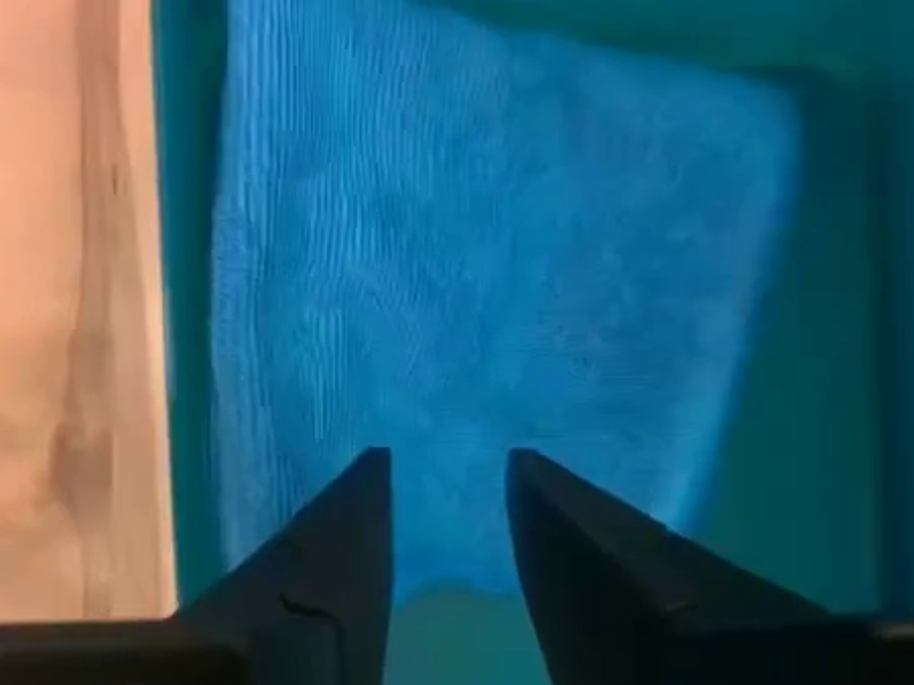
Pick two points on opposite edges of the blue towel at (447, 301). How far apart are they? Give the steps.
True span: about 14.7 cm
Edge pixels: (213, 285), (750, 323)
Span in the image = sqrt((750 - 213)^2 + (323 - 285)^2) = 538 px
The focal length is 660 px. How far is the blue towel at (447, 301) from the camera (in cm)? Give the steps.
Distance = focal length * true span / span in the image = 660 * 14.7 / 538 = 18.0 cm
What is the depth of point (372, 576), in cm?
7.2
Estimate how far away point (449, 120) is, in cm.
17.6
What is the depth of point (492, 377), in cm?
18.0
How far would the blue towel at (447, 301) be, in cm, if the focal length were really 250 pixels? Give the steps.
Distance = focal length * true span / span in the image = 250 * 14.7 / 538 = 6.8 cm
